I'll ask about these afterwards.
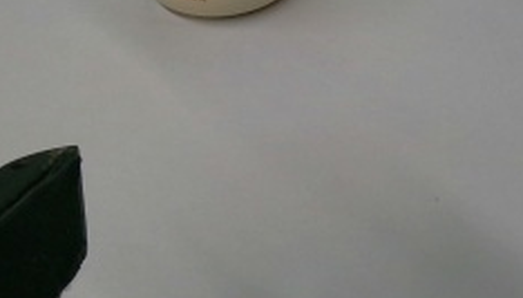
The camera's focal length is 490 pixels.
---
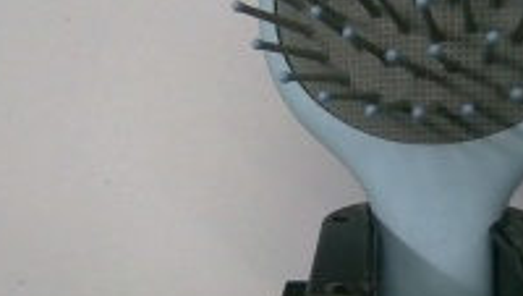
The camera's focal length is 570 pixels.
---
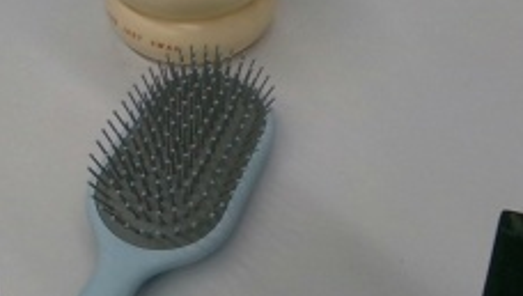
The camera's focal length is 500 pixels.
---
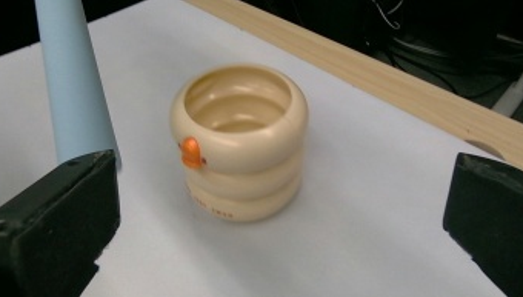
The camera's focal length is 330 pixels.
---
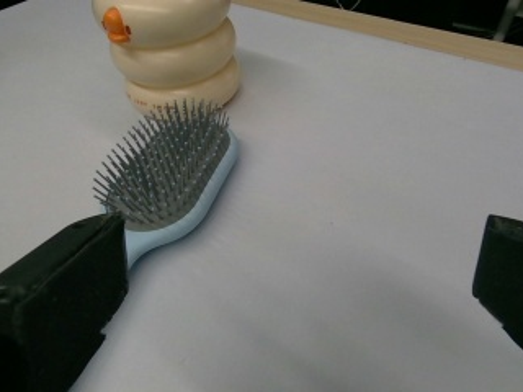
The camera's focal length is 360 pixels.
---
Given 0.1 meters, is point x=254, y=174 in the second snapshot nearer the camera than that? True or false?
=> false
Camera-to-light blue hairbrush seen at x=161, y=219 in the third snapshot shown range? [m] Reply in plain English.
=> Maybe 0.209 meters.
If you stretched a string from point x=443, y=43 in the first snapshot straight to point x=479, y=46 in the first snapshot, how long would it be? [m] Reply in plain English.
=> 0.018 meters
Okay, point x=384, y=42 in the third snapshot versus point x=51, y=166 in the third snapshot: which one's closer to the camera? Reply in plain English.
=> It's point x=51, y=166 in the third snapshot.
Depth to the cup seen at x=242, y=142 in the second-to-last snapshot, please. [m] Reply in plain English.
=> Its depth is about 0.215 meters.
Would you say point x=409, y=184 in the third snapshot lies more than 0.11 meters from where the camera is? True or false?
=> true
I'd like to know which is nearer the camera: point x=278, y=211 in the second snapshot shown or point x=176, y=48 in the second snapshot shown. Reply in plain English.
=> I'd say point x=278, y=211 in the second snapshot shown.
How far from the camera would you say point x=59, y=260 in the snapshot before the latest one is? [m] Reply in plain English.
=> That's 0.064 meters.
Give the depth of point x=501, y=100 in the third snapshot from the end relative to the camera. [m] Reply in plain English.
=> The depth is 0.301 meters.
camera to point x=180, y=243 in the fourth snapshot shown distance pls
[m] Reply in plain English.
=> It's roughly 0.271 meters from the lens.
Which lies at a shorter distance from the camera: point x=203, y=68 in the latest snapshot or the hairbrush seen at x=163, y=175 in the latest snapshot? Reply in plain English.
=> The nearer one is the hairbrush seen at x=163, y=175 in the latest snapshot.
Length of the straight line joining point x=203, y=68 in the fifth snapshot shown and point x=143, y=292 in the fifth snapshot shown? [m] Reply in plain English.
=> It's about 0.171 meters.
